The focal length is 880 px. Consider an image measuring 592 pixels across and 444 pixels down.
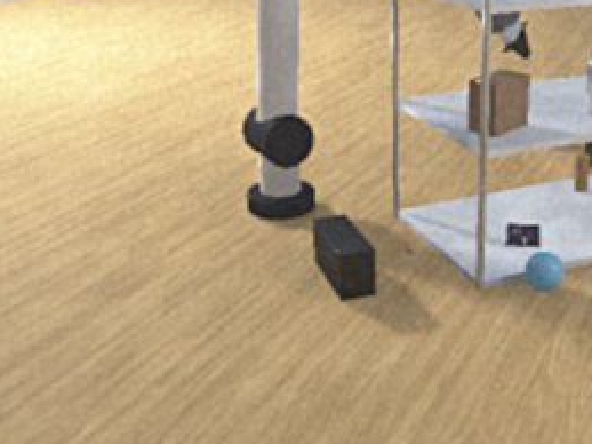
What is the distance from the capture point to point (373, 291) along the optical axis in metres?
1.226

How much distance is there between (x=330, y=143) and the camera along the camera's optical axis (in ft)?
6.078

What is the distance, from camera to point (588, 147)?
5.360 ft

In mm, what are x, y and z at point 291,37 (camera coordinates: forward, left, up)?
(1398, 7, 294)

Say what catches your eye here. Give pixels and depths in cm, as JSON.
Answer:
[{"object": "block", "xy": [344, 257], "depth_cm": 119.3}]

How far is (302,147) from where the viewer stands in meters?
1.458

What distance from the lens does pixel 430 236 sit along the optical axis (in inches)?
53.92

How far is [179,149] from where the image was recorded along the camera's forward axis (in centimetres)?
185.4

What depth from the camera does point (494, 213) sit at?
4.718ft

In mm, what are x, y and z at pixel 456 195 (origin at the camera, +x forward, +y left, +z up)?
(1549, -285, 46)

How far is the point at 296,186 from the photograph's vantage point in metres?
1.500
